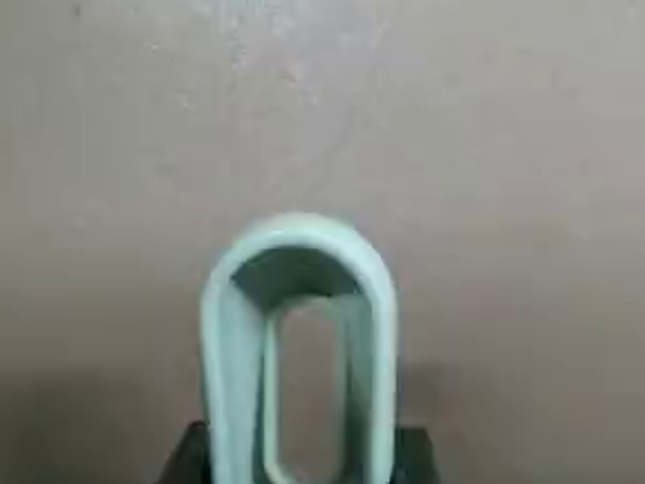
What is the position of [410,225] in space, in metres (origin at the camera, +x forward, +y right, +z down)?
(0.227, 0.023, -0.005)

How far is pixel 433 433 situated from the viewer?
22.6cm

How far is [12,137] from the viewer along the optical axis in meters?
0.24

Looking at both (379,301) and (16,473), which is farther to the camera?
(16,473)

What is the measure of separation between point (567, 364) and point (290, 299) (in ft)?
0.35

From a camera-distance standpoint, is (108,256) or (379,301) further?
(108,256)

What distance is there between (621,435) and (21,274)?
0.533 feet

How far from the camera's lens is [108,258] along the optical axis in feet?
0.77

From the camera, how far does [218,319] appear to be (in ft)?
0.43

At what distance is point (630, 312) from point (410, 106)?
0.08m

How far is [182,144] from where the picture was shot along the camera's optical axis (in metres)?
0.23

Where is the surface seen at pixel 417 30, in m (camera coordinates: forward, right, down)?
(0.228, 0.025, -0.057)

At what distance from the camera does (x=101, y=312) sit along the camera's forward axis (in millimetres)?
233

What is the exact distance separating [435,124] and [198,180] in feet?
0.21

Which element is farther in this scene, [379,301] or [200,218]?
[200,218]

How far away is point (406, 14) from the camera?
0.23 m

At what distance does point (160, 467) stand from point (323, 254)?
0.404ft

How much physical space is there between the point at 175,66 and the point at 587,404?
0.14 m

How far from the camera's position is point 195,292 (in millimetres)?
232

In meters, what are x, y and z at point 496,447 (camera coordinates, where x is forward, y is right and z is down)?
(0.225, 0.045, 0.052)

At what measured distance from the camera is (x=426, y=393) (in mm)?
226
